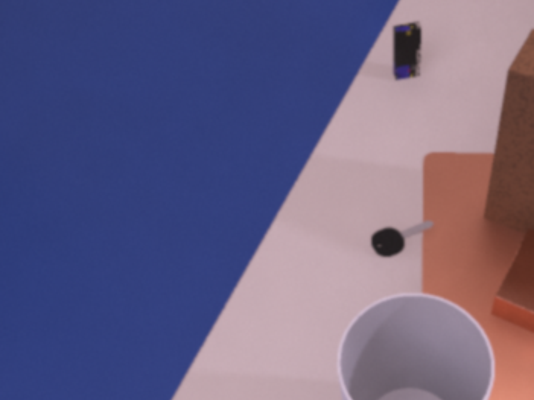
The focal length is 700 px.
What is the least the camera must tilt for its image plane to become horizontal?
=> About 40 deg.
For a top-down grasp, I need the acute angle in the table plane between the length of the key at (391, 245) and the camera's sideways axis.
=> About 21 deg.
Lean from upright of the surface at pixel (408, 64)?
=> About 0 deg.
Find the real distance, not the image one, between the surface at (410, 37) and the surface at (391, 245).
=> About 21.5 centimeters.
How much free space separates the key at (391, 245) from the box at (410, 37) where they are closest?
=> About 18.1 centimeters.
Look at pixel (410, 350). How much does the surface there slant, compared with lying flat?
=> About 84 deg.
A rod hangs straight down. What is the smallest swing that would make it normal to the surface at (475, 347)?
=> About 89 deg.
